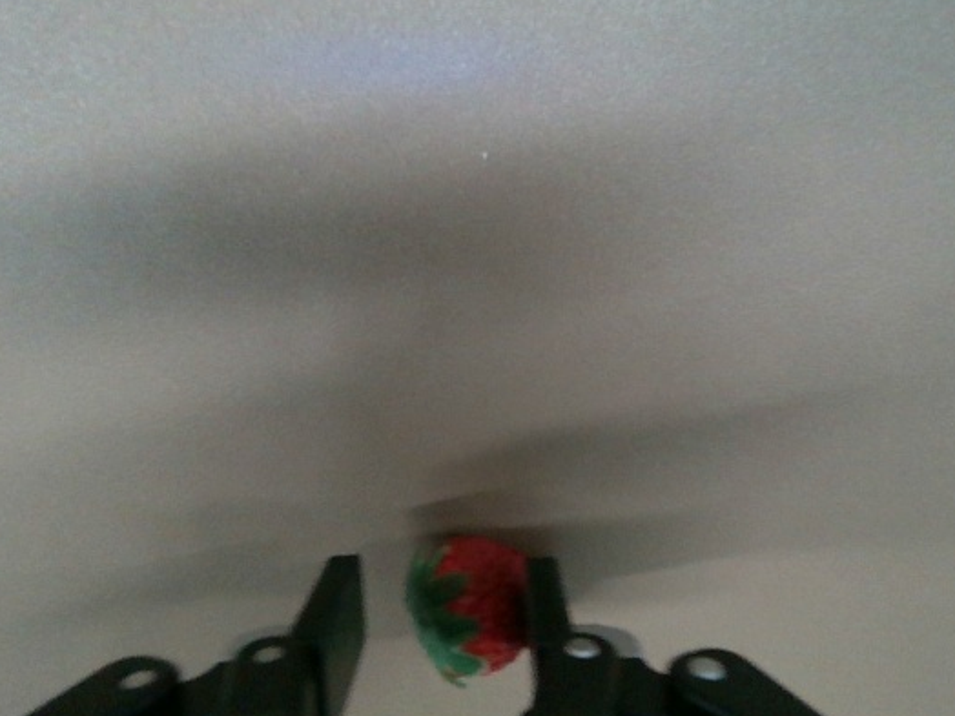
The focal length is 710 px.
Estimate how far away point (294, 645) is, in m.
0.119
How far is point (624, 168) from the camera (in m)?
0.130
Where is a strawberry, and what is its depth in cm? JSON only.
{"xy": [463, 589], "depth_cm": 14.6}
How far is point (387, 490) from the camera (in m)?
0.159
